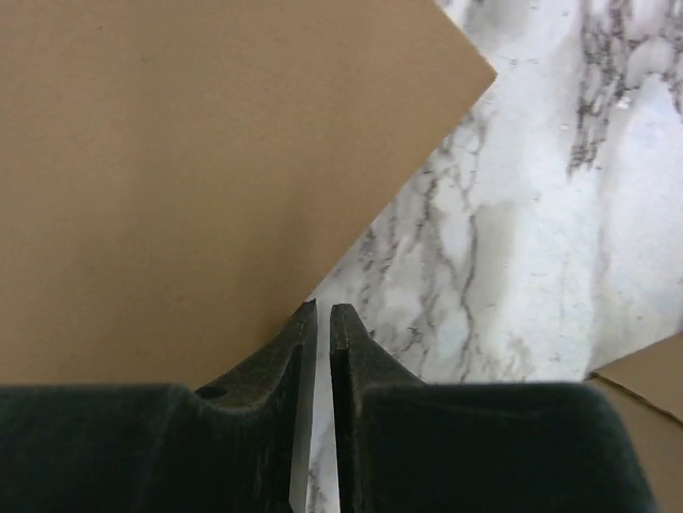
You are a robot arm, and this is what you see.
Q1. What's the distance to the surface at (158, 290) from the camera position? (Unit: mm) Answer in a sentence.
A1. The distance from the camera to the surface at (158, 290) is 119 mm.

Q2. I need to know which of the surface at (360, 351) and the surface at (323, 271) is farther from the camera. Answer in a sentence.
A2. Of the surface at (360, 351) and the surface at (323, 271), the one with the larger depth is the surface at (323, 271).

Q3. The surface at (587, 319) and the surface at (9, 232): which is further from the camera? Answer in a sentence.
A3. In this photo, of the surface at (587, 319) and the surface at (9, 232), the more distant one is the surface at (587, 319).

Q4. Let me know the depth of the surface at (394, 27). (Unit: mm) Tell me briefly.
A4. The surface at (394, 27) is at a depth of 120 mm.

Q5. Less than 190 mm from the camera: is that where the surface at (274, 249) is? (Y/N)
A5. Y

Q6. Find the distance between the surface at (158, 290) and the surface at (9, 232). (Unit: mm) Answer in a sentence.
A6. Measured point to point, the surface at (158, 290) and the surface at (9, 232) are 41 mm apart.

